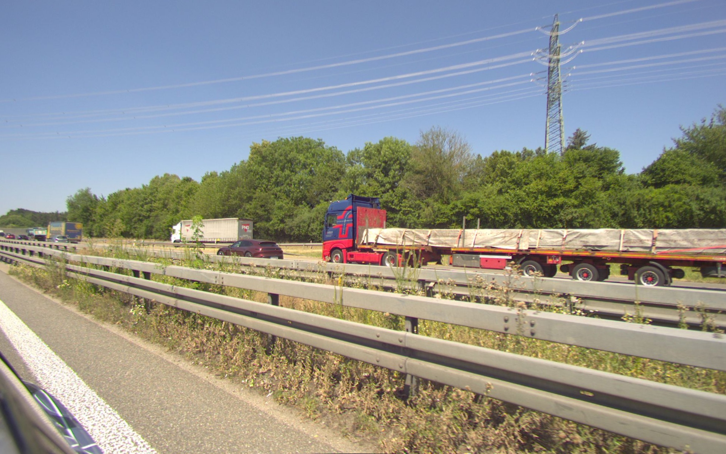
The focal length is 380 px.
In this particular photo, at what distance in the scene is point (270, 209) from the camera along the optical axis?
60370 mm

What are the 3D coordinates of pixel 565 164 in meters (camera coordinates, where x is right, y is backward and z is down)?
(22.71, -41.27, -6.57)

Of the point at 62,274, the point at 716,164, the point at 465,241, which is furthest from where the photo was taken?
the point at 716,164

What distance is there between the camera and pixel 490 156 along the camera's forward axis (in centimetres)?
4763

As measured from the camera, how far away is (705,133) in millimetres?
36316

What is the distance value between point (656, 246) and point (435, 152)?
34985mm

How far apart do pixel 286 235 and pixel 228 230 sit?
29.7 feet

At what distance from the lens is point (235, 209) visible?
68690mm

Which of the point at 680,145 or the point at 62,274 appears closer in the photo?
the point at 62,274

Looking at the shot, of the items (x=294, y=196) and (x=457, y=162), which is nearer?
(x=457, y=162)

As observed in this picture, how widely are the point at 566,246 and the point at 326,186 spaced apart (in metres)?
49.1

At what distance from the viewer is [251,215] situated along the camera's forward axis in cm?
6131

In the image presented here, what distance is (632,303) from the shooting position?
4.27m

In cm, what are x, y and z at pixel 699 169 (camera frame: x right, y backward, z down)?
(3094, -3411, -496)

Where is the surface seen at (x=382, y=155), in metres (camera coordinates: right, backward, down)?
(3.38, -50.67, -9.20)

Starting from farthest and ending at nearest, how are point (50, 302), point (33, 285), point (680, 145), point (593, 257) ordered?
point (680, 145), point (593, 257), point (33, 285), point (50, 302)

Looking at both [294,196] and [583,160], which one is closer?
[583,160]

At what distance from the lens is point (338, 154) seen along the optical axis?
224 ft

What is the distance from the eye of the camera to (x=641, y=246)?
41.1 feet

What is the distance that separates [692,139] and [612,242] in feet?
113

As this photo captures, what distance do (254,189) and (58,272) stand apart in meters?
55.6

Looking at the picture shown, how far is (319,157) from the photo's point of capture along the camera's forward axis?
6465 centimetres

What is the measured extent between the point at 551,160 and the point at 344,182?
30887mm
